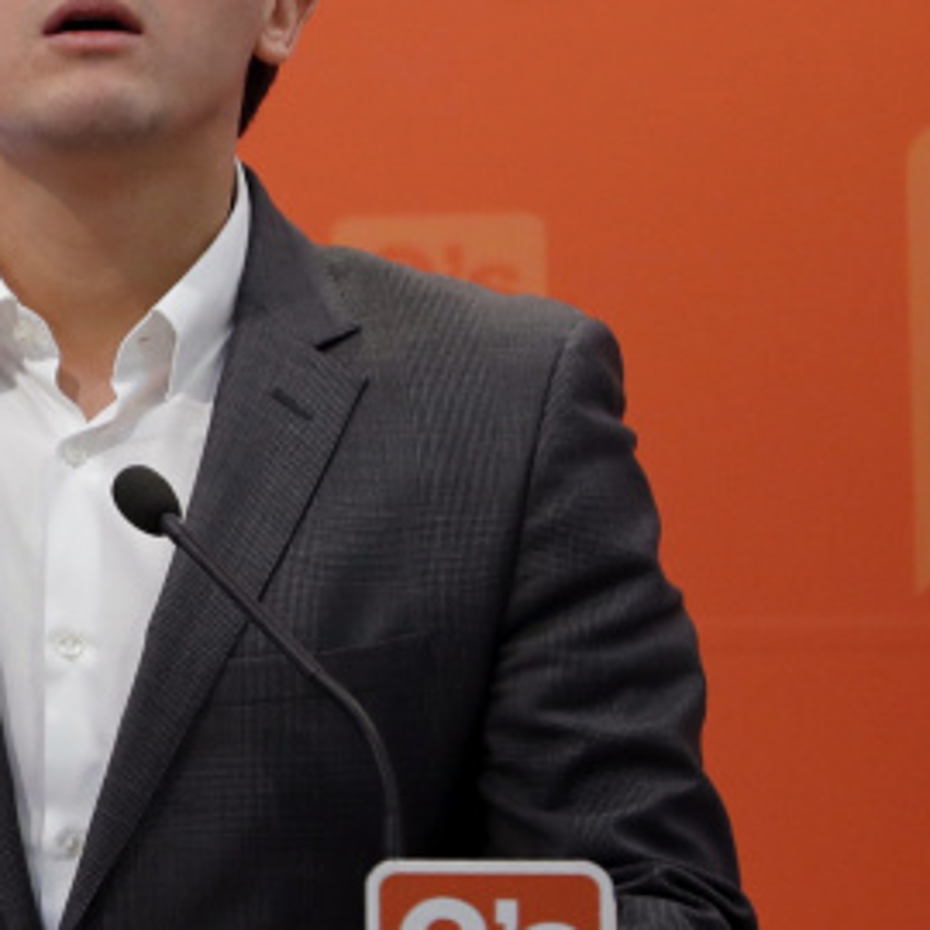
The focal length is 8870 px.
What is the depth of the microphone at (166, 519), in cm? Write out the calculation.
Edges: (118, 472), (404, 839)
Physical span across the view ≈ 20.9 cm
Span in pixels = sqrt((404 - 118)^2 + (839 - 472)^2) = 465 px
Depth = focal length * physical span / span in pixels = 8870 * 20.9 / 465 = 398.7 cm
